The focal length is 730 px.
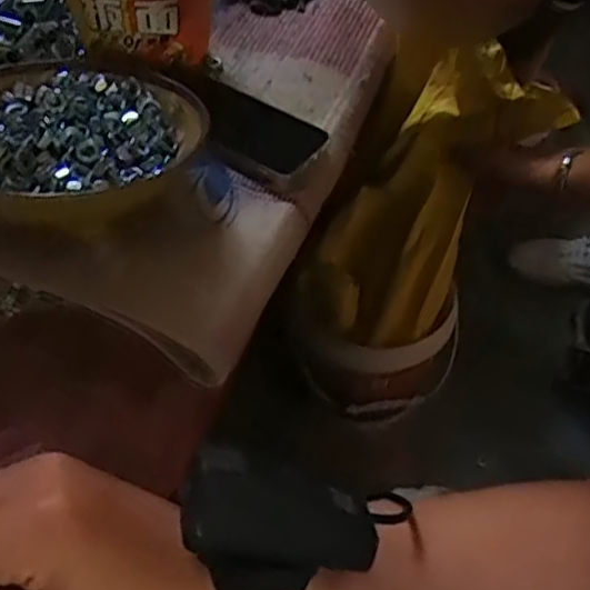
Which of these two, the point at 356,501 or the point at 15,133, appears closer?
the point at 356,501

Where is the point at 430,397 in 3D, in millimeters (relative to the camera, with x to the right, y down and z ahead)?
(171, 128, 930)

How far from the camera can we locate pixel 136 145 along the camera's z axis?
20.11 inches

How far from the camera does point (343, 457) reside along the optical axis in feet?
3.045

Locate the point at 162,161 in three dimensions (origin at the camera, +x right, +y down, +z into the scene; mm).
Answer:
(-92, -92, 504)

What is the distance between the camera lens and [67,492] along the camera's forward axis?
243mm

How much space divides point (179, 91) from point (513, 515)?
373 millimetres

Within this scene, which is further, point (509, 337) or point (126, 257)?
point (509, 337)

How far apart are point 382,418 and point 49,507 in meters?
0.722

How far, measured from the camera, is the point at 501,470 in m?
0.944

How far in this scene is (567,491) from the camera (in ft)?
1.059

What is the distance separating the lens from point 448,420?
930mm

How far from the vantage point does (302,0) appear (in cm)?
72.9

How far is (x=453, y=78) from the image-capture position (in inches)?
26.19

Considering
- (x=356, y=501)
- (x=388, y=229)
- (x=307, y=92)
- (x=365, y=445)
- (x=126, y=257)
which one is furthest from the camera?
(x=365, y=445)

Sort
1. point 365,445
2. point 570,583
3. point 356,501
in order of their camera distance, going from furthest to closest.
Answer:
point 365,445, point 570,583, point 356,501

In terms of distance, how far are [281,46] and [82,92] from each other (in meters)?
0.230

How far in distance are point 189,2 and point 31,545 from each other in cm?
48.3

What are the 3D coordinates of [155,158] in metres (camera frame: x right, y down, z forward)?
(-0.097, -0.095, 0.503)

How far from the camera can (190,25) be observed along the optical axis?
61.7cm

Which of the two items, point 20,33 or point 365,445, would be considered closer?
point 20,33

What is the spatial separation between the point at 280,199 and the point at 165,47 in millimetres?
185

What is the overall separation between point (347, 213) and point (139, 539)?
0.575 m
